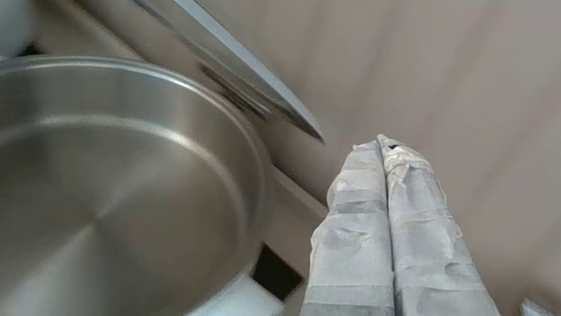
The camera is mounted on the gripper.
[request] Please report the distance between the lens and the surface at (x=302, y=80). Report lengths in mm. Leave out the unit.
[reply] 502
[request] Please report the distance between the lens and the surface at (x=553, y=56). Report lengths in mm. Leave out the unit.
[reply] 311
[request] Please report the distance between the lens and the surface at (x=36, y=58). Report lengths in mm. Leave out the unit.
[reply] 504
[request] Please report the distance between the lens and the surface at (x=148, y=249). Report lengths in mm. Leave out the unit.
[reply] 477
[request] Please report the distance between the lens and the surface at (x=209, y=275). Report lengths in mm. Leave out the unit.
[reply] 460
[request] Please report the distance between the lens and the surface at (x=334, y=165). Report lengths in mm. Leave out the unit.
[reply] 520
